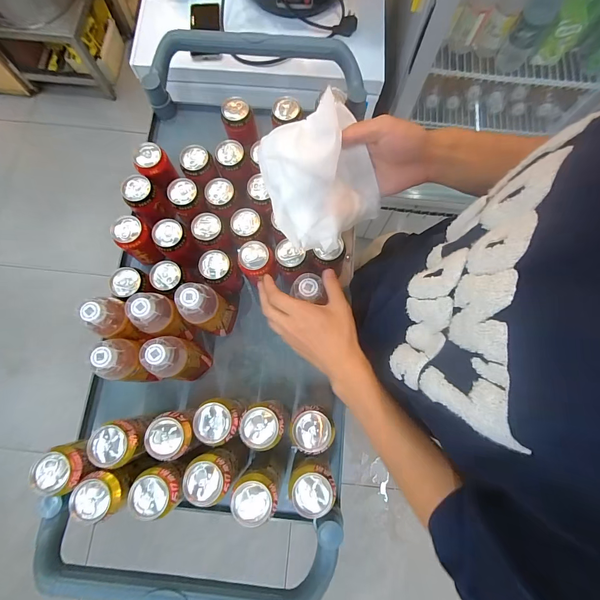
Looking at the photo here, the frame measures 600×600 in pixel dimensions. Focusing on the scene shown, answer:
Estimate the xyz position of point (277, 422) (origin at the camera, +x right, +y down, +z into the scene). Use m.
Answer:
(-0.032, 0.175, 0.461)

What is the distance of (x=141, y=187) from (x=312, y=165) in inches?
15.95

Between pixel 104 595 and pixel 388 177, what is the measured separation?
0.668 metres

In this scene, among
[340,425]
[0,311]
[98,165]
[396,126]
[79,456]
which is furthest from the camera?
[98,165]

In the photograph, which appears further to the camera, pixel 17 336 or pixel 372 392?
pixel 17 336

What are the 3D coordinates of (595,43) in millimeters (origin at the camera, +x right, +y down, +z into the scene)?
(734, -636, 801)

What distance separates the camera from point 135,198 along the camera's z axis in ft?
1.961

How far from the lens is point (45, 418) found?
1514 mm

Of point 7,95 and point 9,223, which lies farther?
point 7,95

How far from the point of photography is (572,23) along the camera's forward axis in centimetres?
74.9

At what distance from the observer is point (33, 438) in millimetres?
1474

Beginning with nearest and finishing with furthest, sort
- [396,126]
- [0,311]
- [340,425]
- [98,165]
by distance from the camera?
1. [396,126]
2. [340,425]
3. [0,311]
4. [98,165]

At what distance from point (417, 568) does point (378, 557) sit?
254 millimetres

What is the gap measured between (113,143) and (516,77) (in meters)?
1.774

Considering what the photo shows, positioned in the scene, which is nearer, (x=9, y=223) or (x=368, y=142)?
(x=368, y=142)

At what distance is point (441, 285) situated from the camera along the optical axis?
29.6cm

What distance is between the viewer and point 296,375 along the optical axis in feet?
2.061

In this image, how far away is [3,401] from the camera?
1.445 meters

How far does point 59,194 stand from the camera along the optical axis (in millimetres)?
1617

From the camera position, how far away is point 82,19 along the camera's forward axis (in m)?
1.576

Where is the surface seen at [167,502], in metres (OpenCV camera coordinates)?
(-0.177, 0.272, 0.433)

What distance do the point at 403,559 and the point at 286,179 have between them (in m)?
1.855

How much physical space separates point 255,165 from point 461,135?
1.239 feet
